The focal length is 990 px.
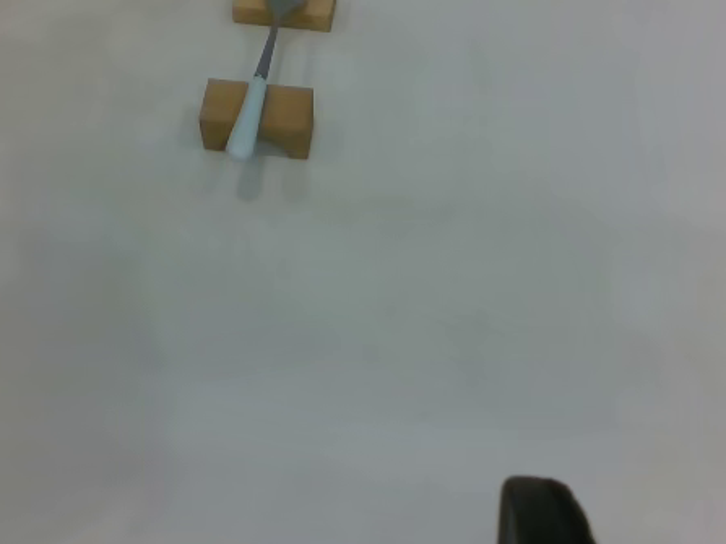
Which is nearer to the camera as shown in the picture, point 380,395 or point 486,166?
point 380,395

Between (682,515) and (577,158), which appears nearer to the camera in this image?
(682,515)

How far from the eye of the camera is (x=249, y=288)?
0.518 meters

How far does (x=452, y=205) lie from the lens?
54.5 centimetres

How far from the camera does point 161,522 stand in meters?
0.455

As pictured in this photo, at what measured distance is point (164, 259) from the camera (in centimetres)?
52.5

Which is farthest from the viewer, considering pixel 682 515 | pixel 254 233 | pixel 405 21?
pixel 405 21

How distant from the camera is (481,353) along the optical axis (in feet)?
1.647

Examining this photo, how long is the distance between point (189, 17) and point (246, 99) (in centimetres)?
10.7

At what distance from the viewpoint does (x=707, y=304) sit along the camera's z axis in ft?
1.702

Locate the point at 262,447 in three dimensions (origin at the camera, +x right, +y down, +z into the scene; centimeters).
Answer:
(-4.9, 8.5, 47.5)

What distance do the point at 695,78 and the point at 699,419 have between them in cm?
21.2

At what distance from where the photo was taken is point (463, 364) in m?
0.499

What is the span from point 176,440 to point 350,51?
0.857 ft

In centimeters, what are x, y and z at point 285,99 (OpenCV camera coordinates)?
(-4.3, -9.5, 54.0)

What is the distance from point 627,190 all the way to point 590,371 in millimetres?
112

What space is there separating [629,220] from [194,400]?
0.251 metres

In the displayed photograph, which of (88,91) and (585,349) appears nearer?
(585,349)

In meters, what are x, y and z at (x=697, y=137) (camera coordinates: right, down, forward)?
(0.187, -0.076, 0.570)

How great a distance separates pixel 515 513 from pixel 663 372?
40.8 cm

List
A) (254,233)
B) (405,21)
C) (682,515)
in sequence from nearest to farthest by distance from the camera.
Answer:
(682,515)
(254,233)
(405,21)

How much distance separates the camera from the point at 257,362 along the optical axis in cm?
49.6

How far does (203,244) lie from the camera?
1.739 ft
